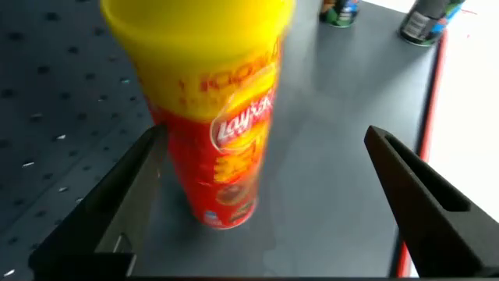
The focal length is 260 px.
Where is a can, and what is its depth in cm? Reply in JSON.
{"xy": [337, 15], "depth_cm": 43.1}
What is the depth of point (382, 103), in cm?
35.3
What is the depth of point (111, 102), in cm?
25.2
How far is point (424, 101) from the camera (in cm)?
35.4
